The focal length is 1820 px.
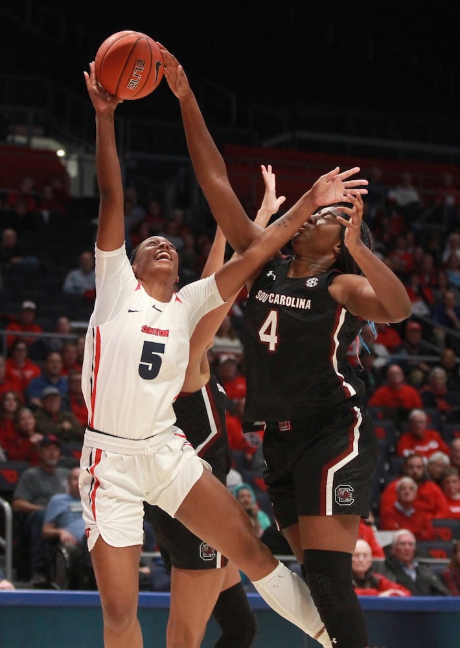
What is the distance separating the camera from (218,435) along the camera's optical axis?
8773 millimetres

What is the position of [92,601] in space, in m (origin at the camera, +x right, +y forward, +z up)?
(-0.72, 9.49, -1.45)

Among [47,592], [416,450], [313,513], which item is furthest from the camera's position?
[416,450]

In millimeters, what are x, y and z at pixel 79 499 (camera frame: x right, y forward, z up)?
(-1216, 14672, -1420)

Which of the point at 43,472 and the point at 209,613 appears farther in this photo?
the point at 43,472

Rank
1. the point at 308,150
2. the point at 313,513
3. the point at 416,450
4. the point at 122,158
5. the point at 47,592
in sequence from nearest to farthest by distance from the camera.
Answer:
the point at 313,513 < the point at 47,592 < the point at 416,450 < the point at 122,158 < the point at 308,150

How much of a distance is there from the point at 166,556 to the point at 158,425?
1.38 meters

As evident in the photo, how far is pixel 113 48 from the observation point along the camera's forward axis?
7.93 meters

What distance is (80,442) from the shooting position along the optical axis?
57.4 ft

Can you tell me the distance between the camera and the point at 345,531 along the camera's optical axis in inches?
295

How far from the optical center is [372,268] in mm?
7305

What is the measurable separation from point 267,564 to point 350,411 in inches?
29.6

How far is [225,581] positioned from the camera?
29.5 feet

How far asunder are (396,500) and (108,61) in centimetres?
1008

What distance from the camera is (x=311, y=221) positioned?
27.1 feet

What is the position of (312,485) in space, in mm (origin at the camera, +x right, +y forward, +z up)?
(342, 7523, -666)

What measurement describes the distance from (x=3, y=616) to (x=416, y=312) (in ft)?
58.2

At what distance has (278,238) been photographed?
26.3 ft

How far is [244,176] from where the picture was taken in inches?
1296

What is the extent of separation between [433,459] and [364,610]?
9.23 m

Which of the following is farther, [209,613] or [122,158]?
[122,158]

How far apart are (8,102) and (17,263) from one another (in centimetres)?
1086
